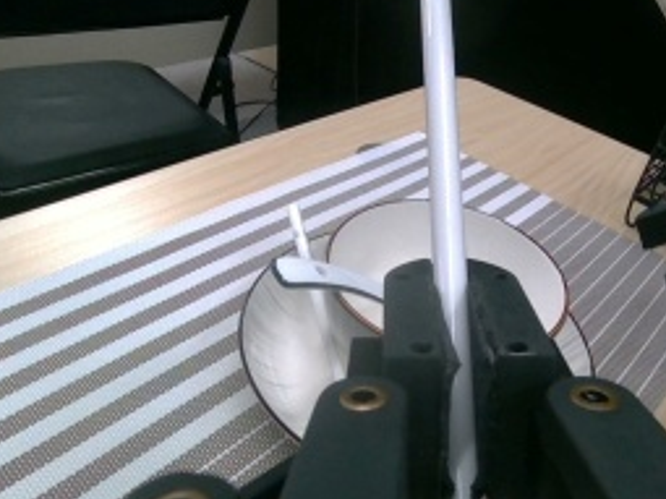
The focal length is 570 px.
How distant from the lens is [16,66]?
140.2 centimetres

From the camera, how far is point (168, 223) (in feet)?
1.289

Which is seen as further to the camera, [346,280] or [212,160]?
[212,160]

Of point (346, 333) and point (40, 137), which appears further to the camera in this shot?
point (40, 137)

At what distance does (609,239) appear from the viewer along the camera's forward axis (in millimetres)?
433

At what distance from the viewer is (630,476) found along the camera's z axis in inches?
2.10

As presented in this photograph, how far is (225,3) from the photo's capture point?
90.7cm

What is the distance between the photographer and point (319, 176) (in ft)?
1.512

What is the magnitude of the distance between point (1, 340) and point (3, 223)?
0.106 m

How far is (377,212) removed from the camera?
0.295 meters

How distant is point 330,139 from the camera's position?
0.516 meters

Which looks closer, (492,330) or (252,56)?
(492,330)

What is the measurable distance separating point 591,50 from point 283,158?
28.61 inches

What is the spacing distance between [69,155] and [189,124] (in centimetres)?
20.3

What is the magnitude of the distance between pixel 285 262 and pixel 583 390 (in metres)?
0.169

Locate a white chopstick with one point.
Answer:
[442,155]

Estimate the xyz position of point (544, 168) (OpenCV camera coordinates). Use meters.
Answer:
(0.199, -0.076, 0.518)

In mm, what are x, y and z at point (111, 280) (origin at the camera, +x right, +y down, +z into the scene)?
(-127, 19, 343)
